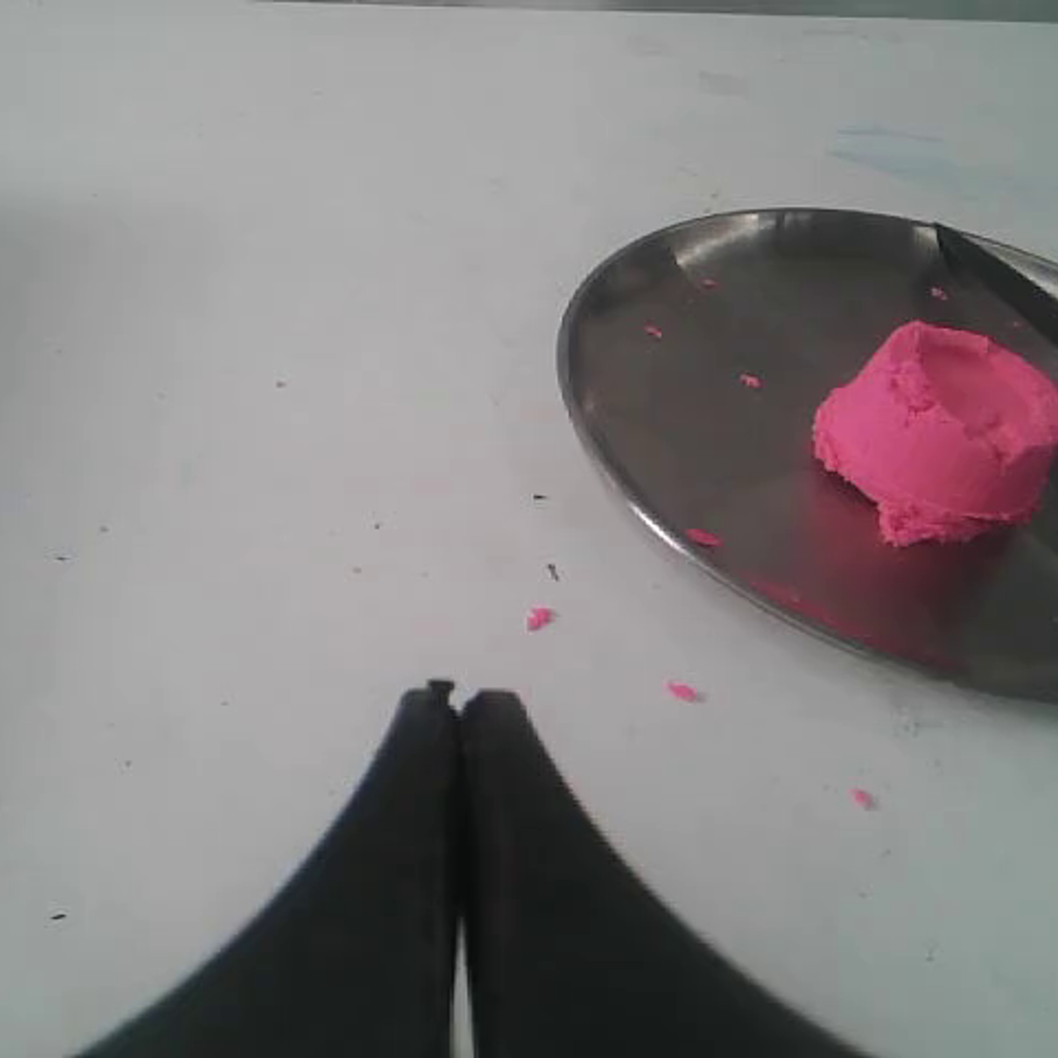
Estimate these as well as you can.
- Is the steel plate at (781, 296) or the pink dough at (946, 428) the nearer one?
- The closer one is the pink dough.
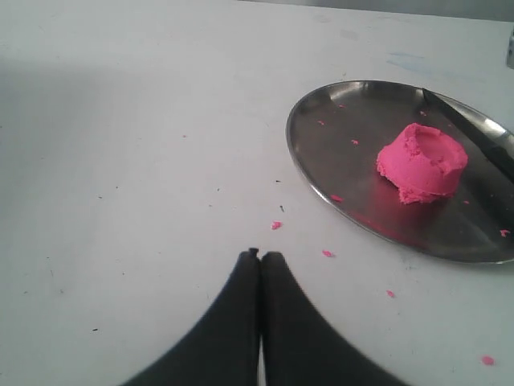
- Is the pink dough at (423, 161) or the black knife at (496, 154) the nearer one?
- The closer one is the pink dough.
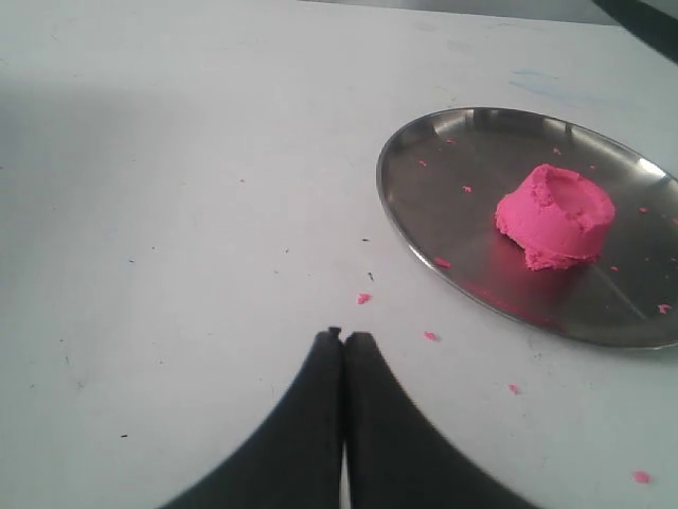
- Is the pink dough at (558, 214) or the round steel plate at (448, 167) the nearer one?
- The closer one is the pink dough.
